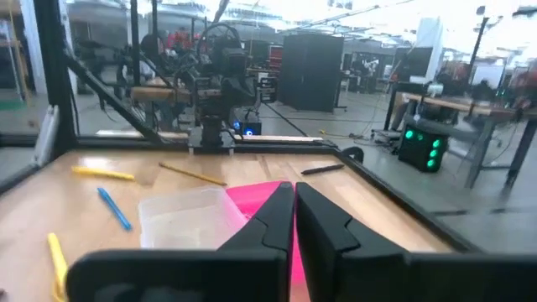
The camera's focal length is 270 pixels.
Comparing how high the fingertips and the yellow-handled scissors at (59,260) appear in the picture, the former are higher.
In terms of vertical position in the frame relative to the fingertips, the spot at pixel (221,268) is further down.
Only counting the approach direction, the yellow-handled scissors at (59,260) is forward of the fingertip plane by 6 inches.
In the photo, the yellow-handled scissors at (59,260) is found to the left of the gripper.
